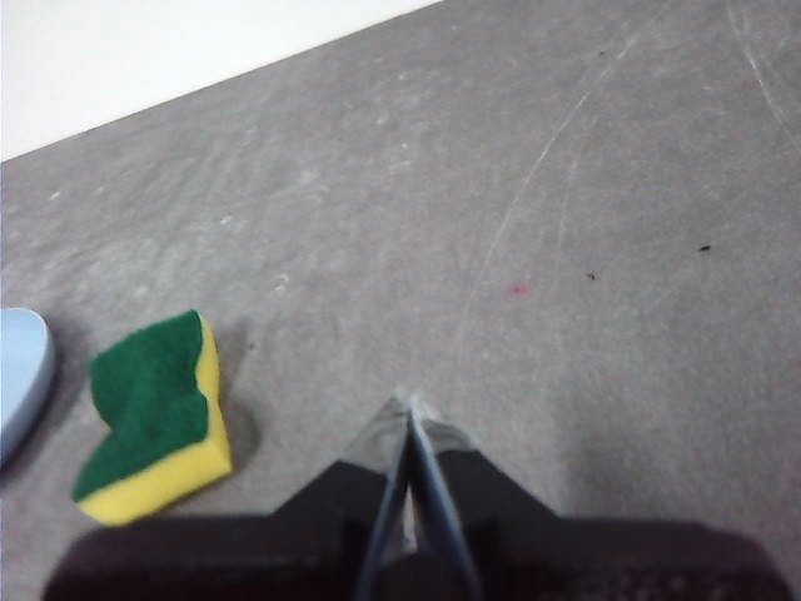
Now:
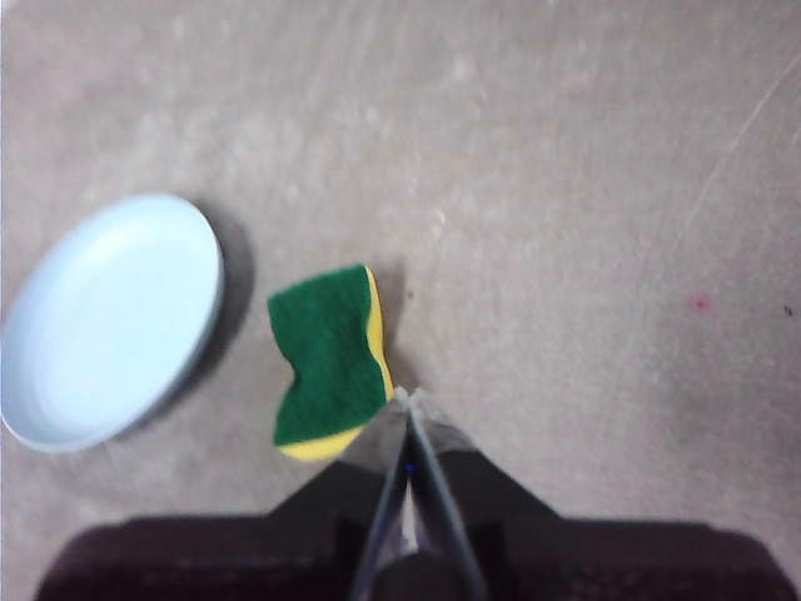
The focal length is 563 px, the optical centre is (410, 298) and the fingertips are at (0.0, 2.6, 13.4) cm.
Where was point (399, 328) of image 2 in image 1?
[238, 376]
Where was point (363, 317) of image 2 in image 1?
[192, 356]
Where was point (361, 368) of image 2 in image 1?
[182, 399]
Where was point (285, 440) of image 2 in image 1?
[87, 488]
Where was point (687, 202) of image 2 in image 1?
[496, 222]
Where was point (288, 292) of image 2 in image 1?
[111, 349]
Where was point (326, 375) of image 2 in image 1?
[142, 412]
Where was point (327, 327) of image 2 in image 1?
[149, 368]
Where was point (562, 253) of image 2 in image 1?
[395, 280]
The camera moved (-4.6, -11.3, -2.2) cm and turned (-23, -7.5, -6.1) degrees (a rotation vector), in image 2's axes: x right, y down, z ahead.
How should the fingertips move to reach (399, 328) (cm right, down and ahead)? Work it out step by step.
Match in image 1: (238, 376)
Lens distortion: small
With the camera's turn undone = (238, 376) rotated by (23, 7.5, 6.1) degrees = (318, 132)
Parallax in y = 132 - 328 = -196 px
Pixels from centre = 132 - 298 = -166 px
Depth = (focal length · move down - pixels from centre · move ahead) / parallax = (563 · (-11.3) - (-166) · (-2.2)) / (-196) = (-6361.9 - 365.2) / (-196) = -6727.1 / (-196) = 34.3 cm
Right of the camera = (x - centre x) · depth / focal length = (399 - 410) · 34.3 / 563 = -0.7 cm
Down from the camera = (y - centre y) · depth / focal length = (328 - 298) · 34.3 / 563 = 1.8 cm
From the fingertips = (right, down, depth) - fingertips = (-0.7, 1.8, 34.3) - (0.0, 2.6, 13.4) = (-0.7, -0.8, 20.9) cm
Would closing now pinch that exact spot? no
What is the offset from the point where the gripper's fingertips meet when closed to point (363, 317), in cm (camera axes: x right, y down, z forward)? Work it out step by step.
Match in image 1: (192, 356)
Lens distortion: small
With the camera's turn undone = (192, 356) rotated by (23, 7.5, 6.1) degrees = (273, 107)
Parallax in y = 107 - 317 = -210 px
Pixels from centre = 107 - 298 = -191 px
Depth = (focal length · move down - pixels from centre · move ahead) / parallax = (563 · (-11.3) - (-191) · (-2.2)) / (-210) = (-6361.9 - 420.2) / (-210) = -6782.1 / (-210) = 32.3 cm
Right of the camera = (x - centre x) · depth / focal length = (363 - 410) · 32.3 / 563 = -2.7 cm
Down from the camera = (y - centre y) · depth / focal length = (317 - 298) · 32.3 / 563 = 1.1 cm
From the fingertips = (right, down, depth) - fingertips = (-2.7, 1.1, 32.3) - (0.0, 2.6, 13.4) = (-2.7, -1.5, 18.9) cm
Would closing now pinch that exact spot? no
